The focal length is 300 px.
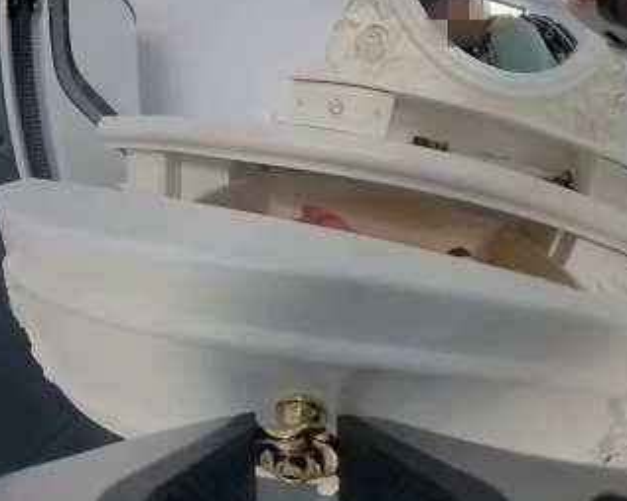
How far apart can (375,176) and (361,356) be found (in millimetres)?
173

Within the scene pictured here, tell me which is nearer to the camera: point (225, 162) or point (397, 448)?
point (397, 448)

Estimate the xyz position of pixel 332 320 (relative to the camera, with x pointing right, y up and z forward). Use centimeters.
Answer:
(0.6, -2.1, 8.9)

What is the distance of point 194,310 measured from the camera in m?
0.090

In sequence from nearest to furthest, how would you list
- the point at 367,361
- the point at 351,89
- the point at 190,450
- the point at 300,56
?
the point at 190,450 → the point at 367,361 → the point at 351,89 → the point at 300,56

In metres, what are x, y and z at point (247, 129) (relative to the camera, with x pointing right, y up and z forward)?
(-0.053, 0.101, 0.235)

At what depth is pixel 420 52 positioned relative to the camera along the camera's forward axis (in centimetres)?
51.6

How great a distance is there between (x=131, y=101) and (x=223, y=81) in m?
0.220

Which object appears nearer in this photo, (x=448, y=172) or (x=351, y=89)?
(x=448, y=172)

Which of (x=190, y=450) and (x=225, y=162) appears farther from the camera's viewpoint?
(x=225, y=162)

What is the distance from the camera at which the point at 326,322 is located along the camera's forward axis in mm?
90

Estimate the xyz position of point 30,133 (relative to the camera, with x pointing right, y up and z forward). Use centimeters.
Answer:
(-38.2, 17.0, 29.7)

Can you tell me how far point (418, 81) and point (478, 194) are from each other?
42.9 cm

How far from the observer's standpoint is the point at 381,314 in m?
0.088

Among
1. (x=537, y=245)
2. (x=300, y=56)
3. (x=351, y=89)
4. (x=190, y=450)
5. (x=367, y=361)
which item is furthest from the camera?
(x=300, y=56)

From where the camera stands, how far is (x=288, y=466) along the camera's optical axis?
0.086 m

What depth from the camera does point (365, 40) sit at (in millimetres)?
531

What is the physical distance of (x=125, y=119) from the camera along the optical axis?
0.849 feet

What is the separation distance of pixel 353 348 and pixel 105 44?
2.037 ft

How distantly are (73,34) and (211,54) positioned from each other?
35.1cm

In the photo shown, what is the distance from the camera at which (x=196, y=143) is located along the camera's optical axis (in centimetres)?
24.9

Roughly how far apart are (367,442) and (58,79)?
54.1 cm

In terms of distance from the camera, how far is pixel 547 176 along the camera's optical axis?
1.668 feet
